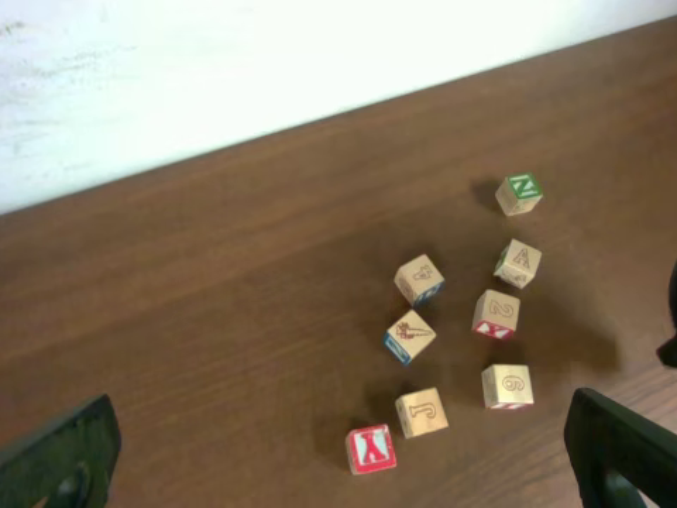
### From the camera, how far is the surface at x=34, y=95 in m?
0.368 m

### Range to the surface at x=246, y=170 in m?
0.487 m

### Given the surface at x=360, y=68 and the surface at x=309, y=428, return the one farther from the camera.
The surface at x=360, y=68

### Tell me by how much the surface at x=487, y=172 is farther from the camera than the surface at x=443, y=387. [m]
0.113 m

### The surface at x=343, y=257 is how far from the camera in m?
0.446 m

